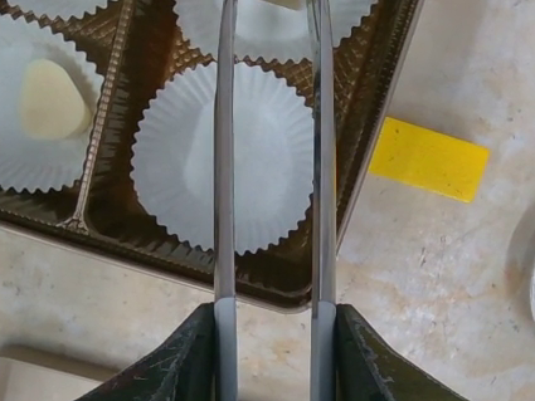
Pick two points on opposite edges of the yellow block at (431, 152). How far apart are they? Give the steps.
Actual size ≈ 2.4 cm
Opposite edges: (421, 188), (438, 133)
Size in pixels = √((438 − 421)² + (188 − 133)²) = 58 px
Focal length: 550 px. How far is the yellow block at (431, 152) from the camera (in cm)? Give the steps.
Distance = focal length × actual size ÷ size in pixels = 550 × 2.4 ÷ 58 = 22.8 cm
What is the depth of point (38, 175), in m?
0.234
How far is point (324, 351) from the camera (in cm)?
12.5
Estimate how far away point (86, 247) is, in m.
0.208
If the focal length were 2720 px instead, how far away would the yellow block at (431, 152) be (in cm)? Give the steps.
Distance = focal length × actual size ÷ size in pixels = 2720 × 2.4 ÷ 58 = 112.6 cm
